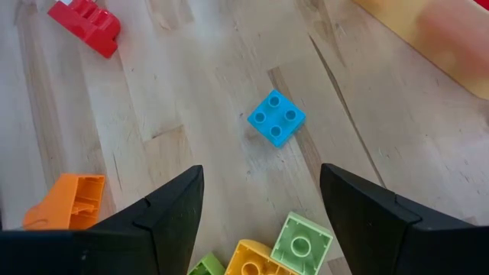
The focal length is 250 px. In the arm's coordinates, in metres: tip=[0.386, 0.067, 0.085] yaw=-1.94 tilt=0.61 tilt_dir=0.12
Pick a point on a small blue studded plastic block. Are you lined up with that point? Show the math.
Small blue studded plastic block: pixel (275, 117)
Where the gripper would land, going straight down: (293, 178)
Offset right in the image ≈ -0.010 m
Offset up in the image ≈ 0.044 m
Image right, in the arm's axes = (cos(yaw), sin(yaw)) = (cos(-1.94), sin(-1.94)) = (-0.361, -0.933)
Image up, in the arm's axes = (-sin(yaw), cos(yaw)) = (0.933, -0.361)
Move = offset right × image right + offset up × image up = -0.010 × (-0.361, -0.933) + 0.044 × (0.933, -0.361) = (0.045, -0.007) m
Goal = tip + move = (0.386, 0.067) + (0.045, -0.007) = (0.431, 0.060) m
Distance to move = √(0.045² + (-0.007)²) = 0.046 m
Lined up (within 0.02 m)? 0.046 ≥ 0.02, so no
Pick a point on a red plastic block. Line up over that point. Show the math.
Red plastic block: pixel (85, 28)
Where the gripper would land, going straight down: (293, 178)
Offset right in the image ≈ -0.189 m
Offset up in the image ≈ 0.141 m
Image right, in the arm's axes = (cos(yaw), sin(yaw)) = (cos(-1.94), sin(-1.94)) = (-0.361, -0.933)
Image up, in the arm's axes = (-sin(yaw), cos(yaw)) = (0.933, -0.361)
Move = offset right × image right + offset up × image up = -0.189 × (-0.361, -0.933) + 0.141 × (0.933, -0.361) = (0.200, 0.125) m
Goal = tip + move = (0.386, 0.067) + (0.200, 0.125) = (0.586, 0.192) m
Distance to move = √(0.200² + 0.125²) = 0.236 m
Lined up before the move (within 0.02 m)? 0.236 ≥ 0.02, so no
